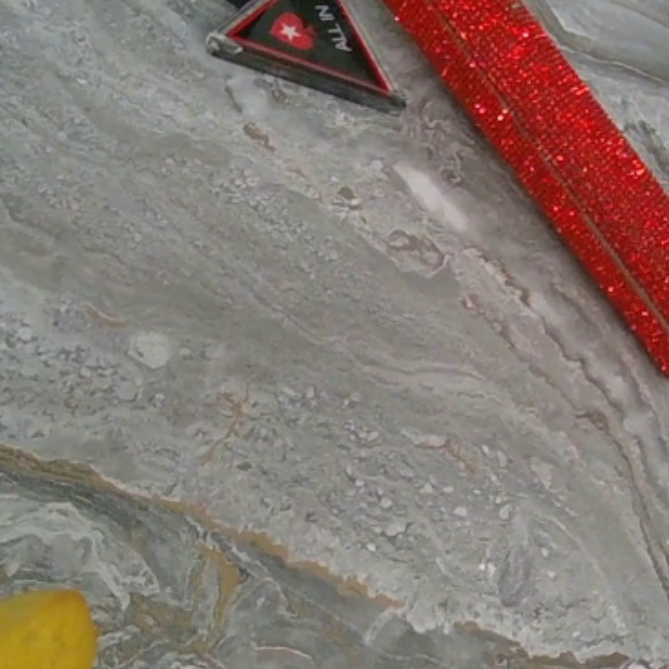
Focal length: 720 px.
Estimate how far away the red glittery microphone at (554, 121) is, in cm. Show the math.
Physical span ≈ 3.7 cm
Edge pixels: (507, 161), (590, 93)
Span in pixels = √((590 - 507)² + (161 - 93)²) = 107 px
Distance = focal length · physical span / span in pixels = 720 · 3.7 / 107 = 24.9 cm
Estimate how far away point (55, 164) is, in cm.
19.4
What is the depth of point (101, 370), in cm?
18.0
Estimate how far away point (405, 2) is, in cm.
25.1
